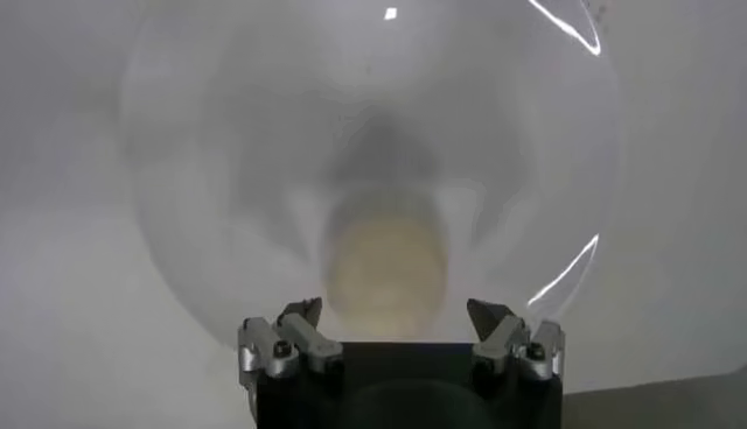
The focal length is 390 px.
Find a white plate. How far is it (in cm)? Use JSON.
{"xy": [260, 78], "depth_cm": 24.4}
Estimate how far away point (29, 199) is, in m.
0.236
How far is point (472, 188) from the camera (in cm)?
27.1
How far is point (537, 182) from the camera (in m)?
0.277
